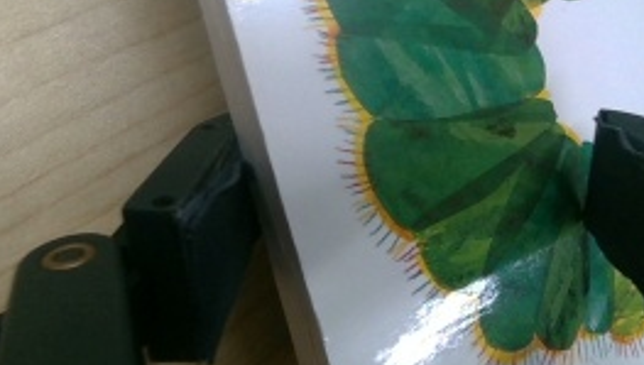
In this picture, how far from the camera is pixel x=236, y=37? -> Roughly 73 mm
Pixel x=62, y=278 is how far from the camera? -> Roughly 67 mm
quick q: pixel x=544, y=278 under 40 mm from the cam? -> No
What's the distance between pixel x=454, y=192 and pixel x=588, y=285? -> Roughly 33 mm
